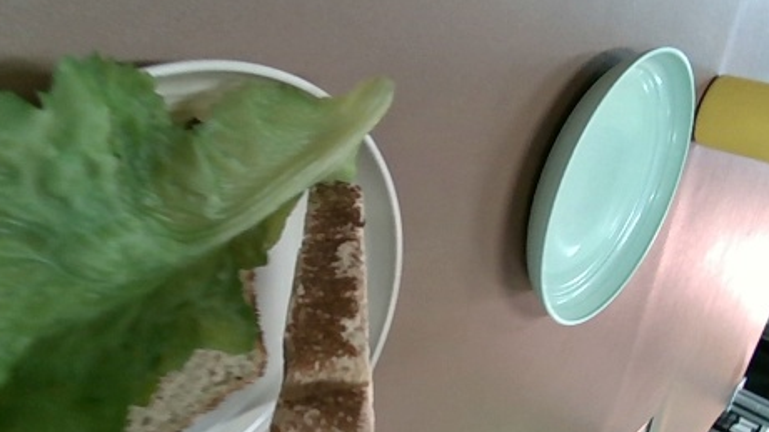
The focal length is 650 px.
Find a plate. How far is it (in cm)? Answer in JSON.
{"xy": [616, 160], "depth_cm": 47.4}
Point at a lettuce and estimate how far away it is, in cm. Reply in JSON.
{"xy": [42, 256], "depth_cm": 15.8}
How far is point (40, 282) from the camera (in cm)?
15.9
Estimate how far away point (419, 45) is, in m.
0.289
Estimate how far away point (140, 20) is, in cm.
19.9
